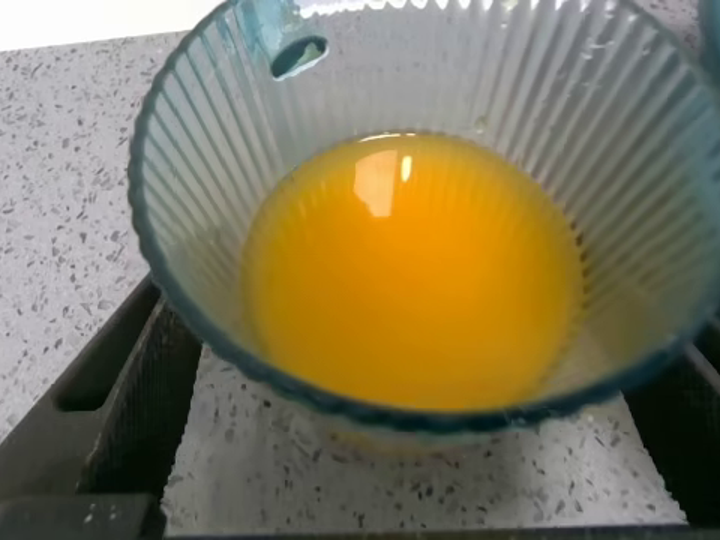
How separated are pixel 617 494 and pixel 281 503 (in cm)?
9.9

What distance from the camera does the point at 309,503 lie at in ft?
0.47

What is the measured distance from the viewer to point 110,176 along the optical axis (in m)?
0.20

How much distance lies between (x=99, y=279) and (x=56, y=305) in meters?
0.02

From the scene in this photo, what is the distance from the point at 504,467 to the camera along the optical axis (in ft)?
0.48

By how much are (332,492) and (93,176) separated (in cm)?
15.8

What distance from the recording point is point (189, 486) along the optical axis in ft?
0.48

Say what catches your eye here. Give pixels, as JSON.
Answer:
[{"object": "cup", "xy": [443, 90]}]

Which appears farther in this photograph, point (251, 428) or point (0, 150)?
point (0, 150)

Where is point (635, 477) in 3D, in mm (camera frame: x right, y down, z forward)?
(82, 62, 144)

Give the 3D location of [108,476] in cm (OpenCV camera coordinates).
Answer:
(-3.8, 3.1, 7.2)

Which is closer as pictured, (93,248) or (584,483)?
(584,483)

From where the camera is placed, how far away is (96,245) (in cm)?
18.6

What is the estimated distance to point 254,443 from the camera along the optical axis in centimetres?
15.2

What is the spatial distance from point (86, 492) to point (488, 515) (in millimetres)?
113

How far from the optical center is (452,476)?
146 mm

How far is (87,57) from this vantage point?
233mm
